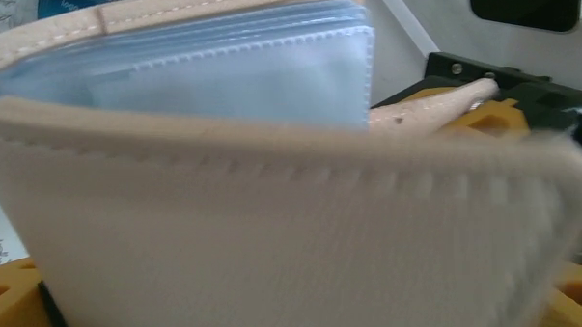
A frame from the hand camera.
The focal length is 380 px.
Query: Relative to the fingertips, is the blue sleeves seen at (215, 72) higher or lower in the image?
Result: higher
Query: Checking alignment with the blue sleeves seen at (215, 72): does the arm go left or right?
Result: left
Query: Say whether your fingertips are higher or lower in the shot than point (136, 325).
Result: higher
